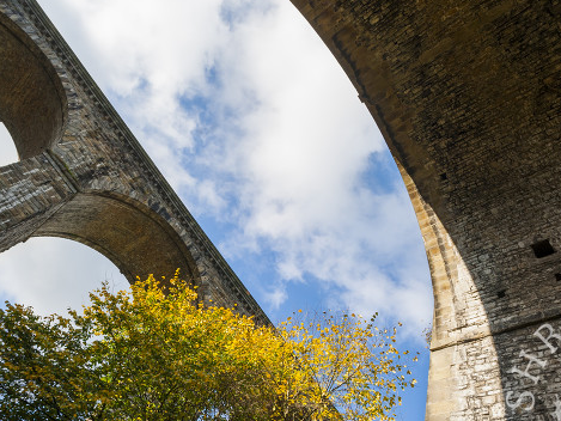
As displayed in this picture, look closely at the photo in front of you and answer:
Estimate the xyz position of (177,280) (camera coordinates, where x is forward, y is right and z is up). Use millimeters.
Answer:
(12111, -3143, -2166)

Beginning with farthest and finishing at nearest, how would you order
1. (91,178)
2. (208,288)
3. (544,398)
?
(208,288)
(91,178)
(544,398)

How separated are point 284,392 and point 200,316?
2515mm

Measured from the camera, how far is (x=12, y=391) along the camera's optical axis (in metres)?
5.68

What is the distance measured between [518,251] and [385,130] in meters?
3.48

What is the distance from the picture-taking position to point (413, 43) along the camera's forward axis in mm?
7694

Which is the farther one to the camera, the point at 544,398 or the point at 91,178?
the point at 91,178

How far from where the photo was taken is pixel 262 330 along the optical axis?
944 cm

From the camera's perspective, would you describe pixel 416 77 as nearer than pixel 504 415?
No

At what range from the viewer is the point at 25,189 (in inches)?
317

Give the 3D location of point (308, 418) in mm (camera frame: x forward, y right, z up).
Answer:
(6832, 480, -3643)

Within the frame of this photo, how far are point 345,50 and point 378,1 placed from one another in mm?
1023

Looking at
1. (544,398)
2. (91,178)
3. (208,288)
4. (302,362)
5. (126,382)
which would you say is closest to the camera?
(544,398)

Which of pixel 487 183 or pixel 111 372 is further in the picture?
pixel 487 183

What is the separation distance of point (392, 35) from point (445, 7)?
975 millimetres

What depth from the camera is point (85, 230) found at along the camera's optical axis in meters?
11.9

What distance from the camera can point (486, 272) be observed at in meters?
7.13

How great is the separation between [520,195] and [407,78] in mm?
3121

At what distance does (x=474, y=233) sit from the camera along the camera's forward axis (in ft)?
25.2

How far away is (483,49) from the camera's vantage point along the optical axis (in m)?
7.40

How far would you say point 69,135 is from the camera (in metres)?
9.72

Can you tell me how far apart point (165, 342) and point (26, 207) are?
155 inches

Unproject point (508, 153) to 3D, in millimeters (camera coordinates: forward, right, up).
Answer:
(7684, 4388, 1072)
